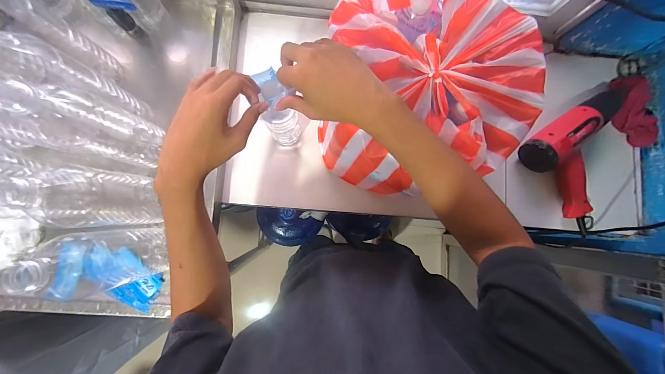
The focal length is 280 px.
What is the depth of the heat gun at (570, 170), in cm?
57.7
